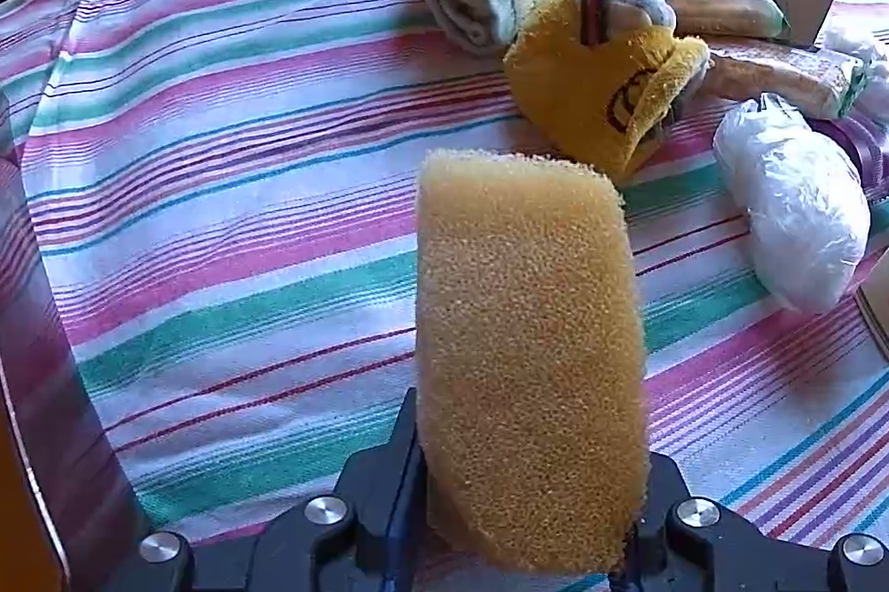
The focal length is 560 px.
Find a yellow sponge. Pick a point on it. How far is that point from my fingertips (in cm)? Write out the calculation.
Where the fingertips would meet: pixel (505, 403), depth ≈ 13.1 cm
Yellow sponge: pixel (530, 350), depth ≈ 8.2 cm
Ahead = object depth - fingertip depth = 8.2 - 13.1 = -4.9 cm
Right of the fingertips ≈ 0.4 cm
Down from the fingertips ≈ -2.1 cm
Straight-line distance = √(ahead² + right² + down²) = √((-4.9)² + 0.4² + (-2.1)²) = 5.3 cm
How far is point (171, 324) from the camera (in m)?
0.138
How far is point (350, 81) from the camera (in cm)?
20.8
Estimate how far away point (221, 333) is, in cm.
13.9
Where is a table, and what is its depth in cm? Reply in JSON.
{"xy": [239, 168], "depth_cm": 17.5}
